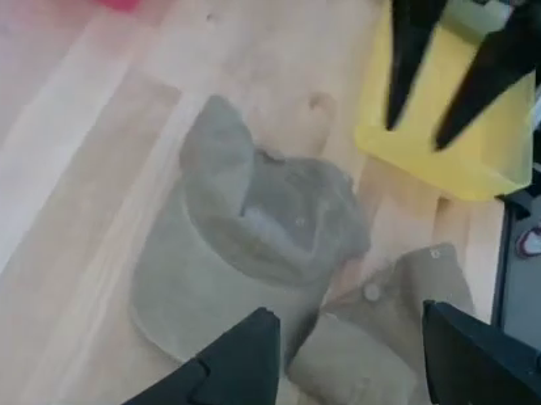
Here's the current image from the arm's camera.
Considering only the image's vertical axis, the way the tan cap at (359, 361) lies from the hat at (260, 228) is down.
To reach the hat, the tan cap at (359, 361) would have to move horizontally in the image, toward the left.
